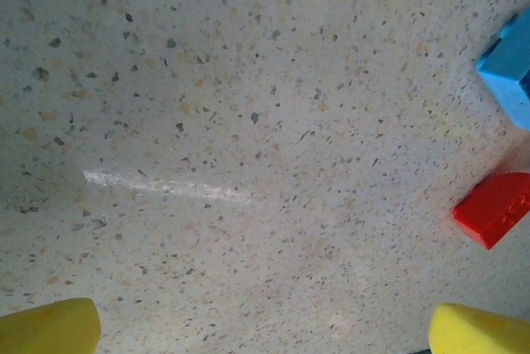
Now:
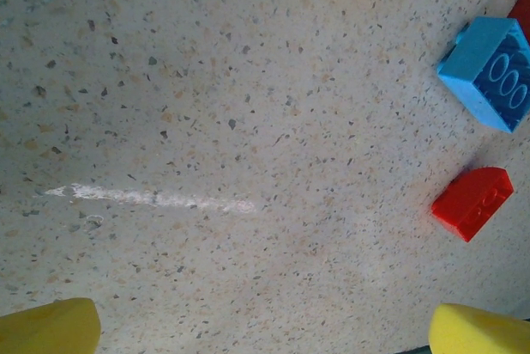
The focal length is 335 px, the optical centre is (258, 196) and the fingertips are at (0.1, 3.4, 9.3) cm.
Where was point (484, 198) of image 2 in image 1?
[510, 204]
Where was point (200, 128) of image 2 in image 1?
[219, 121]
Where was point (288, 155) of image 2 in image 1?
[312, 154]
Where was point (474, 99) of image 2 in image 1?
[515, 99]
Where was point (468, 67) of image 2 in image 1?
[515, 64]
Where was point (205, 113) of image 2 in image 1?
[226, 105]
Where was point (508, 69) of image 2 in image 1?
out of view
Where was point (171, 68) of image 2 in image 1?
[192, 52]
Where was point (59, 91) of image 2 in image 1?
[64, 74]
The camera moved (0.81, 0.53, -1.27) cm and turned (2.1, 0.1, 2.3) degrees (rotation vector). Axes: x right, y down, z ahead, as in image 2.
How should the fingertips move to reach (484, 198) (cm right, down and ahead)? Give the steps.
Match in image 1: (510, 204)
Lens distortion: small
Without the rotation = (510, 204) rotated by (-2.1, -0.1, -2.3) degrees = (510, 206)
Shift in x = 510 − 484 = 26 px
Pixels from centre = 510 − 258 = 252 px
Depth = (focal length × move right − pixels from centre × move ahead) ÷ shift = (335 × 0.81 − 252 × (-1.27)) ÷ 26 = (271.35 − (-320.04)) ÷ 26 = 591.39 ÷ 26 = 22.7 cm
Right of the camera ≈ 15.5 cm
Down from the camera ≈ 0.1 cm
From the fingertips = (right, down, depth) − fingertips = (15.5, 0.1, 22.7) − (0.1, 3.4, 9.3) = (15.4, -3.3, 13.4) cm
Between the fingers? no
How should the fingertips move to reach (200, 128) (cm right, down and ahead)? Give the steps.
Match in image 1: (219, 121)
Lens distortion: small
Without the rotation = (219, 121) rotated by (-2.1, -0.1, -2.3) degrees = (216, 135)
Shift in x = 216 − 200 = 16 px
Pixels from centre = 216 − 258 = -42 px
Depth = (focal length × move right − pixels from centre × move ahead) ÷ shift = (335 × 0.81 − (-42) × (-1.27)) ÷ 16 = (271.35 − 53.34) ÷ 16 = 218.01 ÷ 16 = 13.6 cm
Right of the camera = (x − centre x) × depth ÷ focal length = (200 − 258) × 13.6 ÷ 335 = -2.4 cm
Down from the camera = (y − centre y) × depth ÷ focal length = (128 − 196) × 13.6 ÷ 335 = -2.8 cm
From the fingertips = (right, down, depth) − fingertips = (-2.4, -2.8, 13.6) − (0.1, 3.4, 9.3) = (-2.5, -6.2, 4.3) cm
Between the fingers? no
